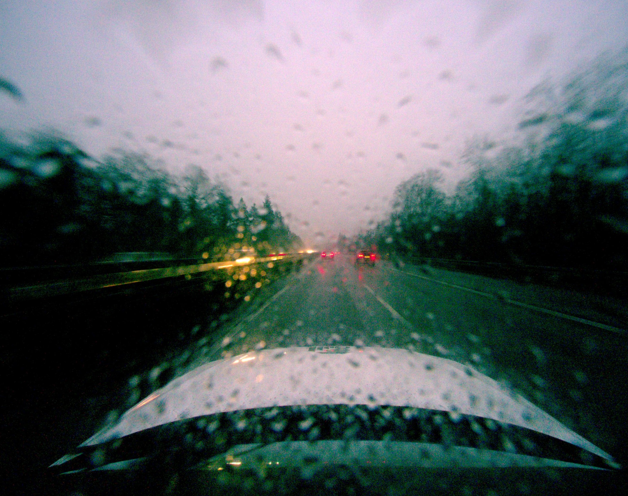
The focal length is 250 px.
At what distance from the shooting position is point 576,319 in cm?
516

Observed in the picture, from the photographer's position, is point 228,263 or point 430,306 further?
point 228,263

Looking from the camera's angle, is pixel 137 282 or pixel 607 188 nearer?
pixel 137 282

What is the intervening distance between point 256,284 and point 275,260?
9186 mm

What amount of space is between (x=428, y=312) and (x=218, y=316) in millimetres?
5071

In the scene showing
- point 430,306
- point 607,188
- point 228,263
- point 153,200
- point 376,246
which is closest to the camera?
point 430,306

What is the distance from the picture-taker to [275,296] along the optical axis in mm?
8712

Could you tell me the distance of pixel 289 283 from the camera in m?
12.0

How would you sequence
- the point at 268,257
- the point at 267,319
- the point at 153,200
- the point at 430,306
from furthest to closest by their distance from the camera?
1. the point at 153,200
2. the point at 268,257
3. the point at 430,306
4. the point at 267,319

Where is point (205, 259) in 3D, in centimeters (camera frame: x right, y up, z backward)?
(-339, -34, -812)

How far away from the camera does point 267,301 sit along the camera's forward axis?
25.8 ft

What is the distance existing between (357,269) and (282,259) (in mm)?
7262

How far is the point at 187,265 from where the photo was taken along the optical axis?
7.09 metres

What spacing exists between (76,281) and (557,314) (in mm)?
9465

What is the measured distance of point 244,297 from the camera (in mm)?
8566

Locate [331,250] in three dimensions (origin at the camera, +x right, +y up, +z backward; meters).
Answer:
(2.57, -0.37, -36.69)

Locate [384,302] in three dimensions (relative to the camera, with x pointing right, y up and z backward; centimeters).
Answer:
(209, -159, -744)

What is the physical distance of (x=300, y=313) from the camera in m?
6.37

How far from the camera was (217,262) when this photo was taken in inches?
365

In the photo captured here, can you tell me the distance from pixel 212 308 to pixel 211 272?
134 inches

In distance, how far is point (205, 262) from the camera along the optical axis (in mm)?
8140

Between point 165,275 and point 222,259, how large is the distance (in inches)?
115

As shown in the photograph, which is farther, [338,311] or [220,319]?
[338,311]
